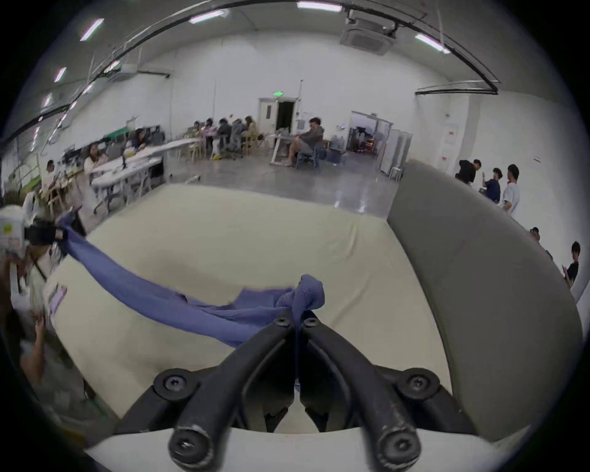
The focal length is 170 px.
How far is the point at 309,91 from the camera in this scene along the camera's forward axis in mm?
4952

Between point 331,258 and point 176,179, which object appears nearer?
point 331,258

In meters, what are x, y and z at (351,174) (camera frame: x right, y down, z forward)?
(1.658, -1.822, 4.750)

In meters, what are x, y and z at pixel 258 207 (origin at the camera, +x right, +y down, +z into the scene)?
(-0.239, -0.186, 1.113)

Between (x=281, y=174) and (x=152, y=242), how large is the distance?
3.22 metres

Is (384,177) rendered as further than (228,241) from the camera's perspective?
Yes

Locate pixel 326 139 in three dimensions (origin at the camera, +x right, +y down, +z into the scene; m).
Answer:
(1.113, -3.355, 5.440)

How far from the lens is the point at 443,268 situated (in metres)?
0.55

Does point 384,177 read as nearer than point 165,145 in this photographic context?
No

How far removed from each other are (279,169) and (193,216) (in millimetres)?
3322

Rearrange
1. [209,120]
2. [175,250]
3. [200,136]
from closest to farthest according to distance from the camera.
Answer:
[175,250] < [200,136] < [209,120]

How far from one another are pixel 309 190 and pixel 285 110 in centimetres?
463.3

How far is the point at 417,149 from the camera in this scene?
5567mm

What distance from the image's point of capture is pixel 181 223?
0.86 meters

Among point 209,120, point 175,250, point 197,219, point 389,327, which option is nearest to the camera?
point 389,327

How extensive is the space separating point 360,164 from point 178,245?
7.12m

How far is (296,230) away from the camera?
945 mm

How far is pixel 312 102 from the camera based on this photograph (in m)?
5.19

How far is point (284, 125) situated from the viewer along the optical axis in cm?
581.3

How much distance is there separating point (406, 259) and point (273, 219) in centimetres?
79.7

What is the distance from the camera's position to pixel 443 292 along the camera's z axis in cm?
51.4

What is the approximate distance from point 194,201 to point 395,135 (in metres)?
6.62

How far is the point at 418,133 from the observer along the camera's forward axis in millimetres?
5177
